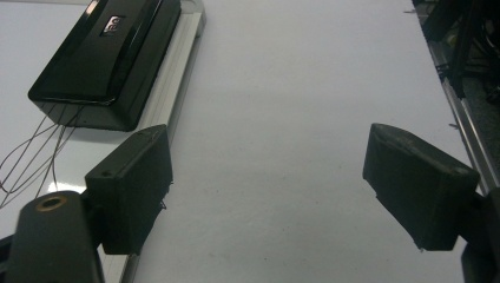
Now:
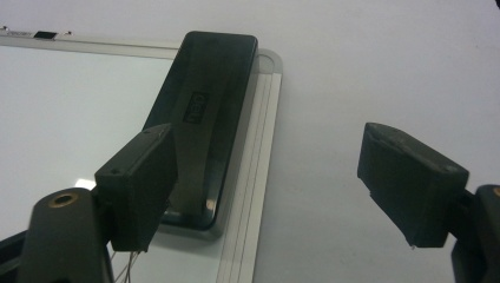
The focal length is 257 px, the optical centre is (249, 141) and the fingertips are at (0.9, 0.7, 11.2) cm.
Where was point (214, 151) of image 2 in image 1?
[122, 54]
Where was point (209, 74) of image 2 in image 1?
[126, 3]
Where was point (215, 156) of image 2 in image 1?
[122, 57]
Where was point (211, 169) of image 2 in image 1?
[118, 65]
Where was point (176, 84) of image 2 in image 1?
[98, 8]
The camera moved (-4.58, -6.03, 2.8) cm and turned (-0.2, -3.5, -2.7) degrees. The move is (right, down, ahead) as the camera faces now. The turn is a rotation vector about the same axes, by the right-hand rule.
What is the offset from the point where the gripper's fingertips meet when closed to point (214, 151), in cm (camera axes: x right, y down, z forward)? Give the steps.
In image 1: (122, 54)
Lens distortion: small
Corrected for the turn = (122, 54) rotated by (0.2, 3.5, 2.7) degrees = (145, 50)
Shift in y = 50 − 151 = -101 px
Pixels from centre = 50 − 141 = -91 px
Depth = (focal length × move down − pixels from centre × move ahead) / shift = (257 × (-6.03) − (-91) × 2.8) / (-101) = (-1549.71 − (-254.8)) / (-101) = -1294.91 / (-101) = 12.8 cm
Right of the camera = (x − centre x) × depth / focal length = (214 − 249) × 12.8 / 257 = -1.7 cm
Down from the camera = (y − centre y) × depth / focal length = (151 − 141) × 12.8 / 257 = 0.5 cm
From the fingertips = (right, down, depth) − fingertips = (-1.7, 0.5, 12.8) − (0.9, 0.7, 11.2) = (-2.6, -0.2, 1.6) cm
If I closed now, would that point be between the fingertips? no
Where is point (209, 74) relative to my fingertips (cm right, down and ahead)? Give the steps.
In image 1: (126, 3)
Lens distortion: small
Corrected for the turn = (126, 3) rotated by (0.2, 3.5, 2.7) degrees = (151, 0)
Shift in y = 0 − 74 = -74 px
Pixels from centre = 0 − 141 = -141 px
Depth = (focal length × move down − pixels from centre × move ahead) / shift = (257 × (-6.03) − (-141) × 2.8) / (-74) = (-1549.71 − (-394.8)) / (-74) = -1154.91 / (-74) = 15.6 cm
Right of the camera = (x − centre x) × depth / focal length = (209 − 249) × 15.6 / 257 = -2.4 cm
Down from the camera = (y − centre y) × depth / focal length = (74 − 141) × 15.6 / 257 = -4.1 cm
From the fingertips = (right, down, depth) − fingertips = (-2.4, -4.1, 15.6) − (0.9, 0.7, 11.2) = (-3.3, -4.8, 4.4) cm
If I closed now, would that point be between the fingertips? no
